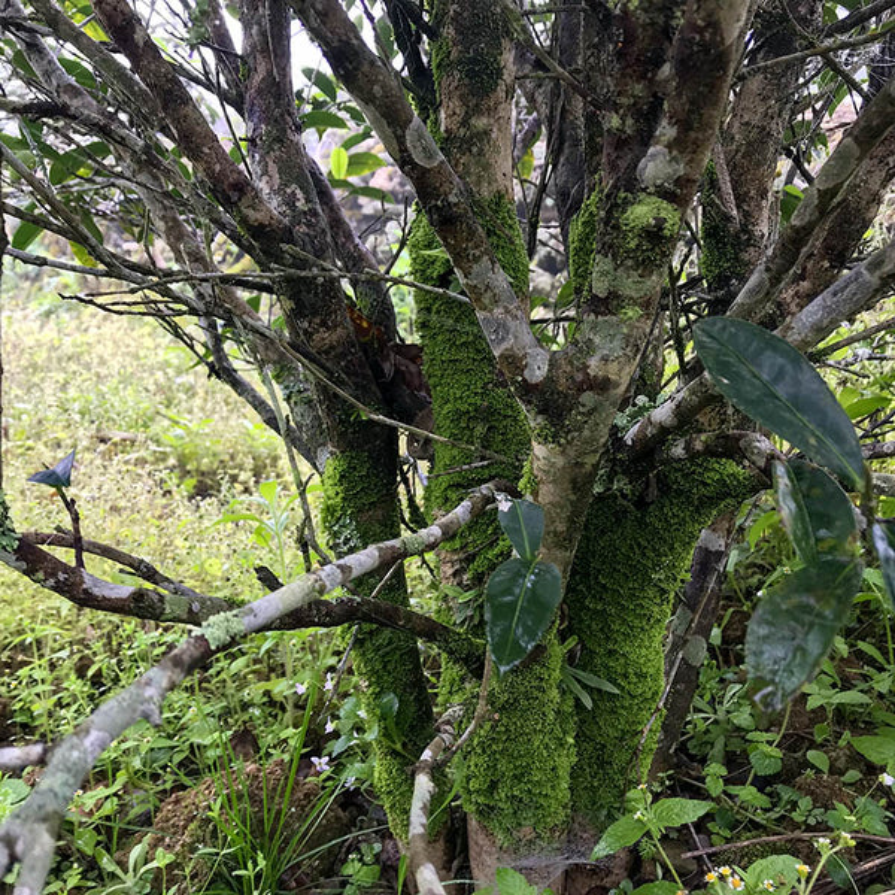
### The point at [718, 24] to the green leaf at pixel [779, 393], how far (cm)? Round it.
20 cm

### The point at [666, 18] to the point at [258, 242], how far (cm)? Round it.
34 cm

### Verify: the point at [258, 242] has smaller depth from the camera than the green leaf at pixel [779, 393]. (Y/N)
N

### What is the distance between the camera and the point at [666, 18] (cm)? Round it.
57 cm

